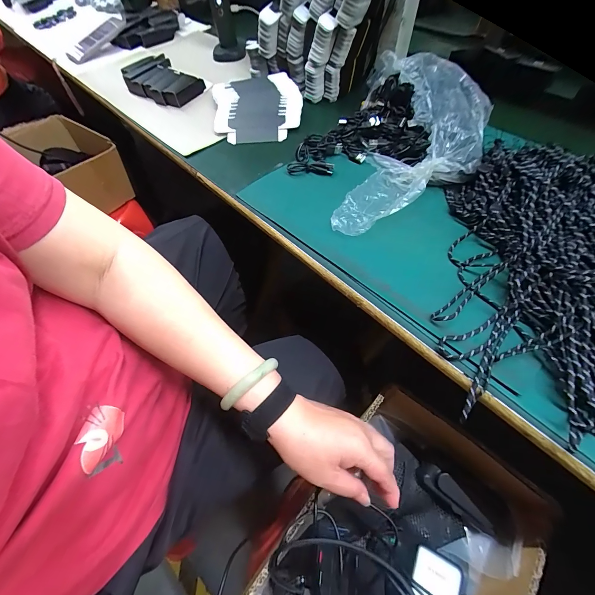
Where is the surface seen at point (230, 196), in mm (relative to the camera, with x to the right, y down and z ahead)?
(-100, -151, 441)

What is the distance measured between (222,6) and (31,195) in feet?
2.863

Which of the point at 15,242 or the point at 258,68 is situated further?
the point at 258,68

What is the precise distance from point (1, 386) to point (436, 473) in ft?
1.483

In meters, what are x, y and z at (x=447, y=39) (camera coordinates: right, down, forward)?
(0.380, -0.654, 0.752)

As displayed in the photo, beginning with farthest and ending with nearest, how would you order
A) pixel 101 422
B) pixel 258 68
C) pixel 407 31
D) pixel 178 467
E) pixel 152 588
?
pixel 152 588 > pixel 258 68 > pixel 407 31 > pixel 178 467 > pixel 101 422

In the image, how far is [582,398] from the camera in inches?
9.56

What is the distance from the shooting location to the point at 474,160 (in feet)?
1.256

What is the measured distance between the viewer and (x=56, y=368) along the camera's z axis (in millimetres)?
239

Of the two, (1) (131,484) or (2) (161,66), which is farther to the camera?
(2) (161,66)

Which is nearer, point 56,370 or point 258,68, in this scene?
point 56,370

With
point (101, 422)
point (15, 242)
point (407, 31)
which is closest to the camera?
point (15, 242)

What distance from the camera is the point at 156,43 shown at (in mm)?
851

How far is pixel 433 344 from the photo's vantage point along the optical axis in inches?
11.52

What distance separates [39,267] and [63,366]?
0.295ft

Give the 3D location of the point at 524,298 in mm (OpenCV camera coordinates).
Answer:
(222, 1, 290)

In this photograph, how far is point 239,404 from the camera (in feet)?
0.916

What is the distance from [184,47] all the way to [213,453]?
41.38 inches

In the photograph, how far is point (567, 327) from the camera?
0.263m

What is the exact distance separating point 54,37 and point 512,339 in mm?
1759

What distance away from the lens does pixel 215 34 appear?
0.803 m

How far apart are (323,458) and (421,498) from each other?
0.228m

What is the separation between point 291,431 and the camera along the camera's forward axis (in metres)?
0.275
